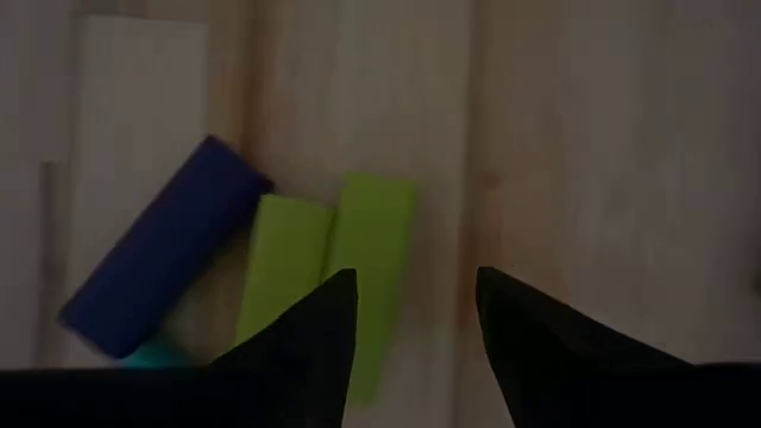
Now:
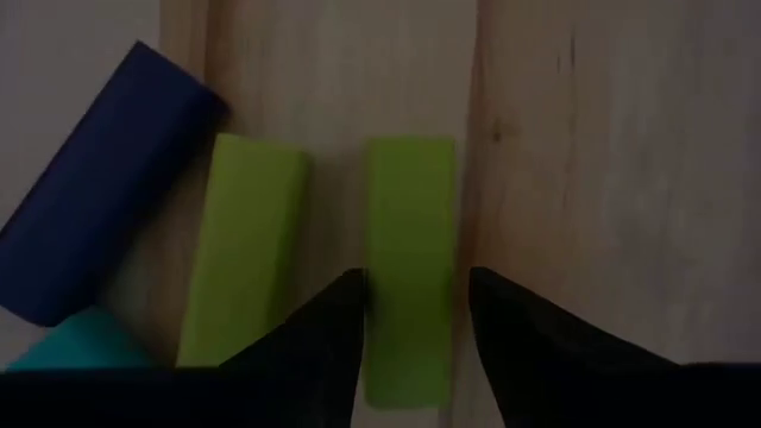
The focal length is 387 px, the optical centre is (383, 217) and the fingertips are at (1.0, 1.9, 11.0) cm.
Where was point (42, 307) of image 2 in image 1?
[117, 342]
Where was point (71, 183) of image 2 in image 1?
[145, 247]
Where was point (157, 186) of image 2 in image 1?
[211, 243]
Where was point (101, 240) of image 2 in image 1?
[165, 288]
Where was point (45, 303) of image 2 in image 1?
[120, 339]
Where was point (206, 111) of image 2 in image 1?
[257, 190]
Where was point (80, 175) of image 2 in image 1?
[152, 240]
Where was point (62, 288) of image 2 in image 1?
[133, 327]
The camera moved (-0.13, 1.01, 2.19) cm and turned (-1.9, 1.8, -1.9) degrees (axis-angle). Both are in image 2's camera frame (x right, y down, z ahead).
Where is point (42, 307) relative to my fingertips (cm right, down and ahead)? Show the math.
In image 1: (117, 342)
Lens distortion: small
Corrected for the turn = (117, 342) rotated by (1.9, -1.8, 1.9) degrees = (98, 321)
Disparity in x = 98 − 42 = 56 px
Pixels from centre = 98 − 383 = -285 px
Depth = (focal length × move right − pixels from centre × move ahead) / disparity = (387 × (-0.13) − (-285) × 2.19) / 56 = (-50.31 − (-624.15)) / 56 = 573.84 / 56 = 10.2 cm
Right of the camera = (x − centre x) × depth / focal length = (42 − 383) × 10.2 / 387 = -9.0 cm
Down from the camera = (y − centre y) × depth / focal length = (307 − 217) × 10.2 / 387 = 2.4 cm
From the fingertips = (right, down, depth) − fingertips = (-9.0, 2.4, 10.2) − (1.0, 1.9, 11.0) = (-10.0, 0.5, -0.8) cm
Between the fingers? no
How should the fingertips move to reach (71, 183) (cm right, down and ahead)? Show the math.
In image 1: (145, 247)
Lens distortion: small
Corrected for the turn = (145, 247) rotated by (1.9, -1.8, 1.9) degrees = (128, 226)
Disparity in x = 128 − 71 = 57 px
Pixels from centre = 128 − 383 = -255 px
Depth = (focal length × move right − pixels from centre × move ahead) / disparity = (387 × (-0.13) − (-255) × 2.19) / 57 = (-50.31 − (-558.45)) / 57 = 508.14 / 57 = 8.9 cm
Right of the camera = (x − centre x) × depth / focal length = (71 − 383) × 8.9 / 387 = -7.2 cm
Down from the camera = (y − centre y) × depth / focal length = (183 − 217) × 8.9 / 387 = -0.8 cm
From the fingertips = (right, down, depth) − fingertips = (-7.2, -0.8, 8.9) − (1.0, 1.9, 11.0) = (-8.2, -2.7, -2.1) cm
Between the fingers? no
